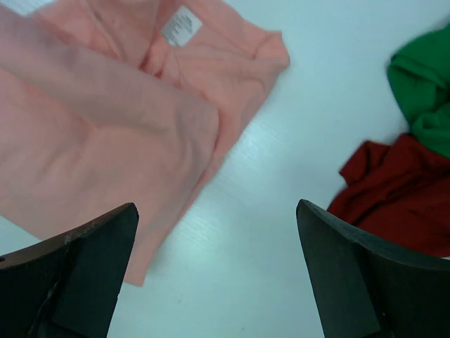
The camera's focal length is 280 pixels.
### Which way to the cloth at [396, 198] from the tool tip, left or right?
Right

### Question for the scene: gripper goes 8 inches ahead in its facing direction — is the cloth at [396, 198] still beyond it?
No

